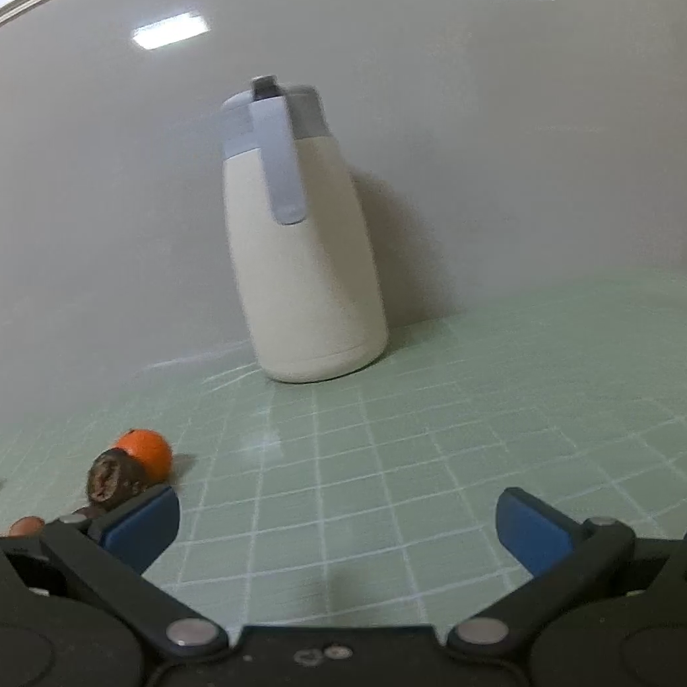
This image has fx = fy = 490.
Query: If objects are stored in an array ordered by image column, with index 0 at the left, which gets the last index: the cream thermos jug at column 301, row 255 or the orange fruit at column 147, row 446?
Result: the cream thermos jug
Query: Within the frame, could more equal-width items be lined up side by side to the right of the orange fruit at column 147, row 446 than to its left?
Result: yes
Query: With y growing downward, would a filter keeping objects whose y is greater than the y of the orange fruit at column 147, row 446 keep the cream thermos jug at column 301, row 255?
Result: no
